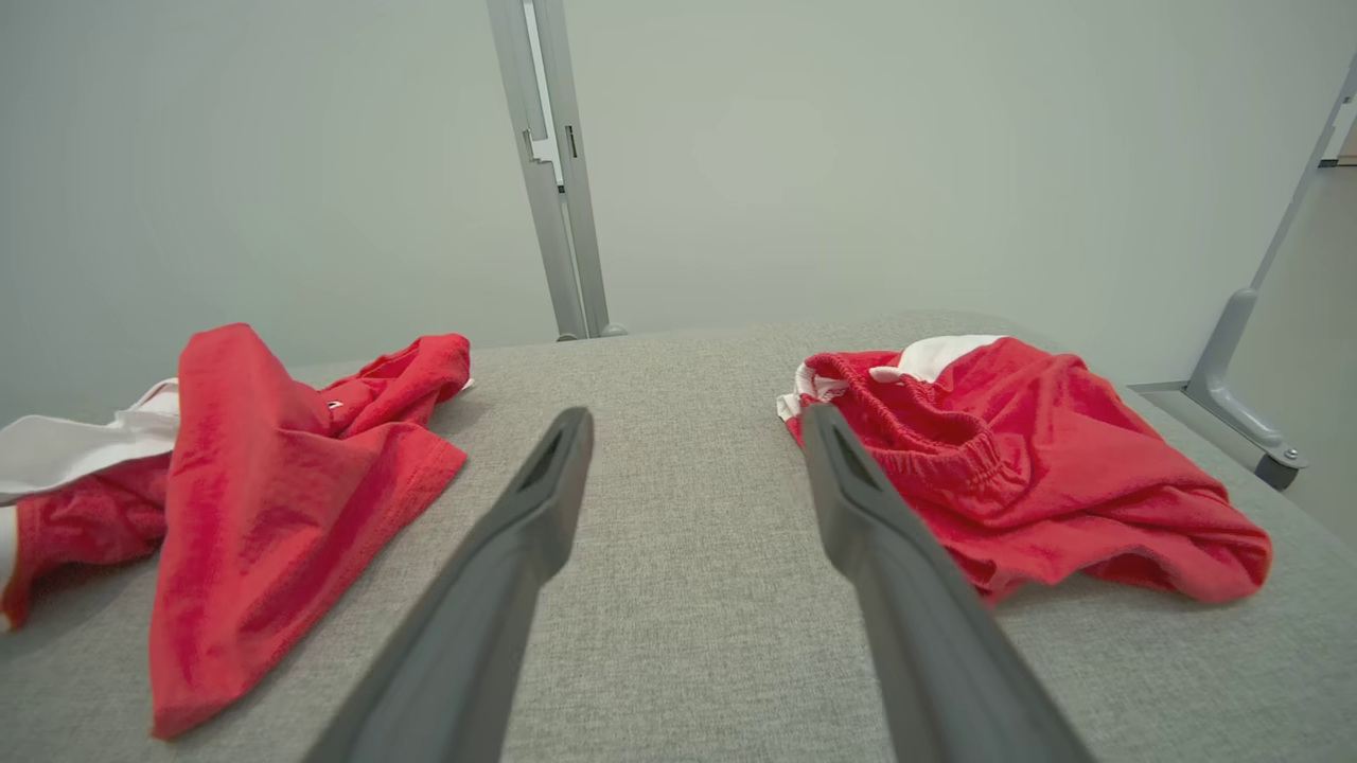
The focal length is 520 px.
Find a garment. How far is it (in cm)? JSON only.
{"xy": [1053, 491], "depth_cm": 21.0}
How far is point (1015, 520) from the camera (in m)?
0.21
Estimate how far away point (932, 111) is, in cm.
62.5
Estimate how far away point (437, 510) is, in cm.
26.3
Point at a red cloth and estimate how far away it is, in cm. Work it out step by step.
Location: (309, 469)
Edges: (180, 410), (351, 581)
Apparent size = sqrt((351 - 180)**2 + (581 - 410)**2) = 242 px
Actual size ~ 10.8 cm
Distance from the camera = focal length * actual size / apparent size = 520 * 10.8 / 242 = 23.2 cm
